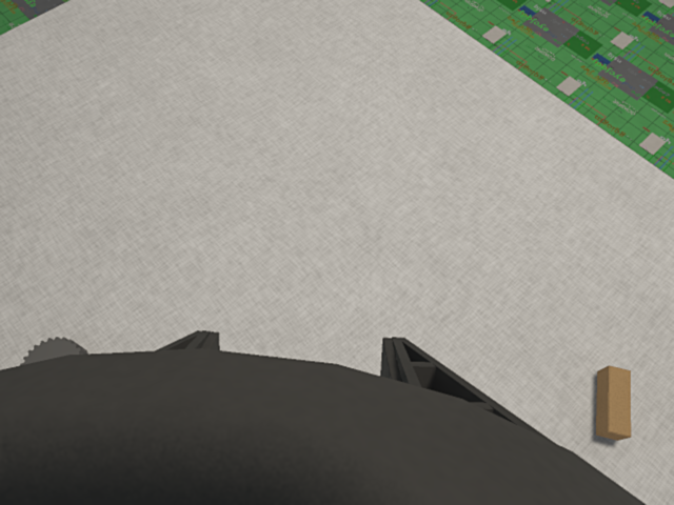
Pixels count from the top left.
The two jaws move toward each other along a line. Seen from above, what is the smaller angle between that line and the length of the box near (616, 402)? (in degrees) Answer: 78°
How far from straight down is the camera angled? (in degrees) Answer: 26°
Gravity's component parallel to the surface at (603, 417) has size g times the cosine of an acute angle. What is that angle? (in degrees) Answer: 2°
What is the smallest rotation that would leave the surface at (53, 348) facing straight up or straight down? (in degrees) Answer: 0°
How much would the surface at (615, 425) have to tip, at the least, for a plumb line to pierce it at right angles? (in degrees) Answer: 1°
